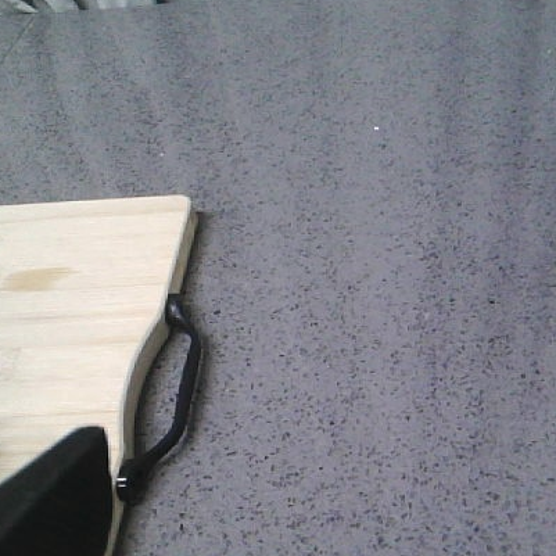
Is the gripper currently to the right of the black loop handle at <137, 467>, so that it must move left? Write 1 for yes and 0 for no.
1
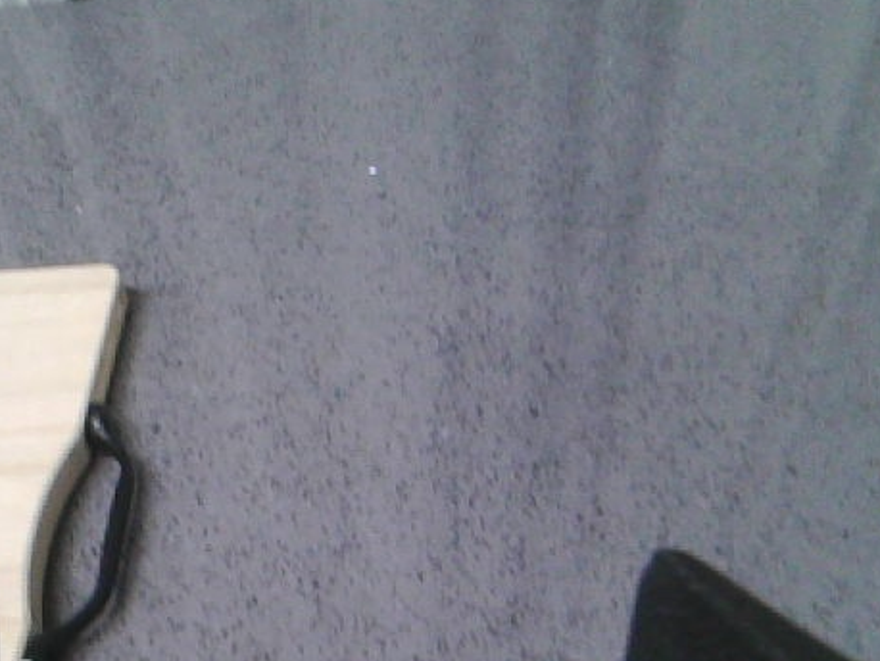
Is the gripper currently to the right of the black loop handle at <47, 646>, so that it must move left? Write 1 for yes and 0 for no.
1
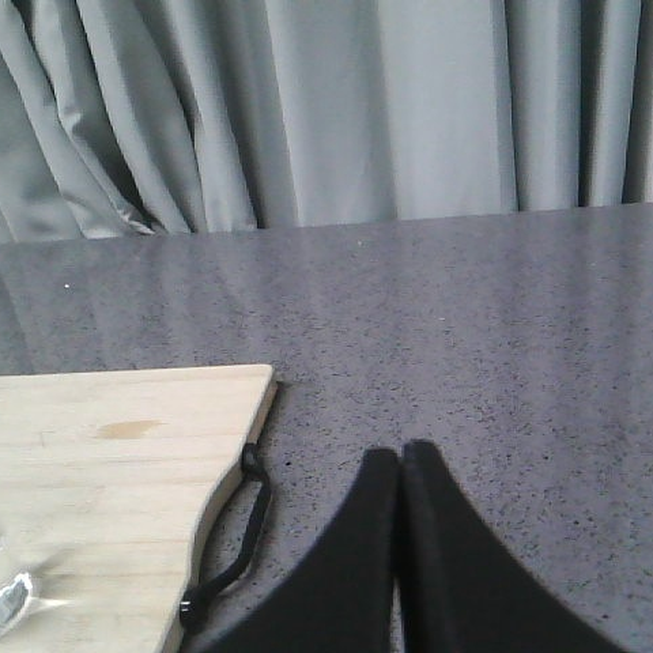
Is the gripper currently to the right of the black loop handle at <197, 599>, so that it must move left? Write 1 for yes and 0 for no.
1
